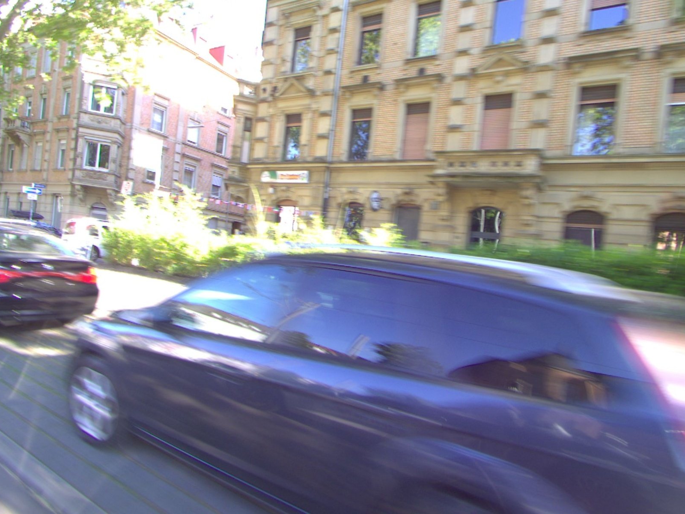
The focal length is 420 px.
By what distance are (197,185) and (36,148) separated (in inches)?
456

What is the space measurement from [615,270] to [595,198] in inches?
260

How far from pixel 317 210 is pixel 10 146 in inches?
1211

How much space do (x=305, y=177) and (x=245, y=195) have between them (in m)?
3.83

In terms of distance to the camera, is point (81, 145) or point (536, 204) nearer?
point (536, 204)

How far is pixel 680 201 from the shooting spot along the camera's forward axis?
11785 millimetres

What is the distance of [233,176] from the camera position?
2050cm

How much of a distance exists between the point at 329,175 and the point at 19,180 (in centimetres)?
2872

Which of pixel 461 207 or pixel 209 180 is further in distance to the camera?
pixel 209 180

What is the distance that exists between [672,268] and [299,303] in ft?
26.3

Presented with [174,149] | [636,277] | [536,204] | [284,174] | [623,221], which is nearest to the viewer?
[636,277]

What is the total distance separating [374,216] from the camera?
16.9m

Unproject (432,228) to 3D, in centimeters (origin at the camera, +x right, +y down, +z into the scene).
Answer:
(332, -100, 1557)

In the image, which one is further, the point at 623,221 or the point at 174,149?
the point at 174,149

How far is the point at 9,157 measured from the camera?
34.9 m

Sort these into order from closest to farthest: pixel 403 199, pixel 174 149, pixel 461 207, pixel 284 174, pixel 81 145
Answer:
pixel 461 207 < pixel 403 199 < pixel 284 174 < pixel 81 145 < pixel 174 149

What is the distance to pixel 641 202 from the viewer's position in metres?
12.3

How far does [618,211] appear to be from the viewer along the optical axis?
12606 millimetres

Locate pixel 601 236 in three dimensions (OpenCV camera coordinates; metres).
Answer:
(8.15, -0.63, 13.11)

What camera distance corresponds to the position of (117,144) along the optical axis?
28.8 m

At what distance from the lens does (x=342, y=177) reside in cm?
1784

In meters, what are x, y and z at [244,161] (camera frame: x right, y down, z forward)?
(-4.78, -4.48, 20.89)

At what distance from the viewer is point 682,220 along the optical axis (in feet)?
39.4
